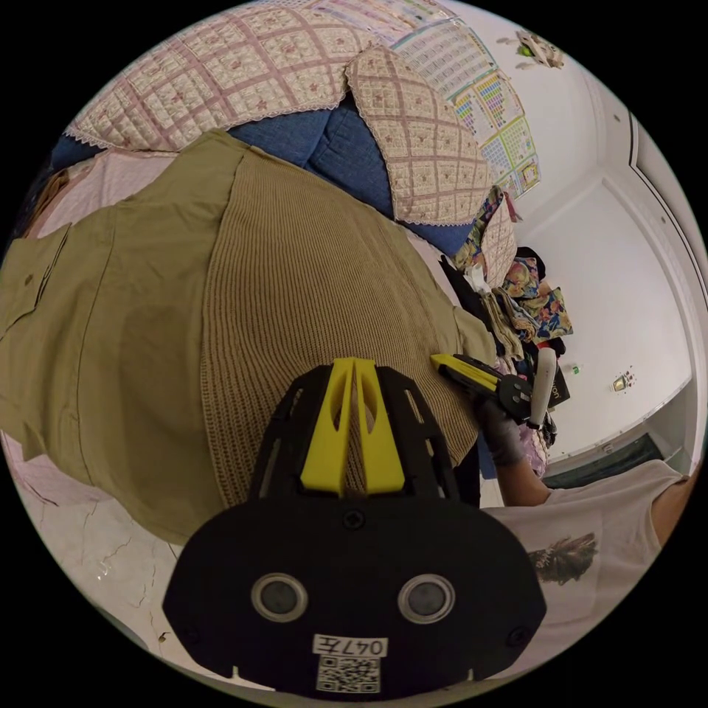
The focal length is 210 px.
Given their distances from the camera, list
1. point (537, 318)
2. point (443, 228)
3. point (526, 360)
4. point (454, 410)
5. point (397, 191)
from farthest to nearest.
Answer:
1. point (537, 318)
2. point (526, 360)
3. point (443, 228)
4. point (397, 191)
5. point (454, 410)

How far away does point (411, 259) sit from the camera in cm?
131.3

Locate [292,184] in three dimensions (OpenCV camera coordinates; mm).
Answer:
(-342, -945, 836)

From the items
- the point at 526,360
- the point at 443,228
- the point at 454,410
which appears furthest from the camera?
the point at 526,360

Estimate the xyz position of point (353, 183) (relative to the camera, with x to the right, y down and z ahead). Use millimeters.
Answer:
(-19, -1279, 1171)

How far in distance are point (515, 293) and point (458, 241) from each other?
2.709m

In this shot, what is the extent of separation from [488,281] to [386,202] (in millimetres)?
2618

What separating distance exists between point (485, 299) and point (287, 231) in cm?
242.2

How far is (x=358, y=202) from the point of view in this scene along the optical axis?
1.252 meters

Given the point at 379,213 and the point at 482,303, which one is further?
the point at 482,303

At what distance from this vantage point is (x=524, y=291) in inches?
139.74

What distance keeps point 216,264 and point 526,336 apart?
9.987 feet

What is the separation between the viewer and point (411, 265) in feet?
4.113

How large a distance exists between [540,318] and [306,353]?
5248 millimetres

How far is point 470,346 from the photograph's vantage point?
1.307 m

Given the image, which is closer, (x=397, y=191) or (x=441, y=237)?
(x=397, y=191)

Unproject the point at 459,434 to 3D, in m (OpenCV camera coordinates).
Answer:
(0.413, 0.294, 0.738)

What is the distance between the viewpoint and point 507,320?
6.776 feet

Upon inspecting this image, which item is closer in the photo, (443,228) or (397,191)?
(397,191)

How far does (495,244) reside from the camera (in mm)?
2548

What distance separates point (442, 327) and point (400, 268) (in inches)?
16.37

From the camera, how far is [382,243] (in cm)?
113.9

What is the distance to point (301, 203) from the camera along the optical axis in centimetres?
80.7
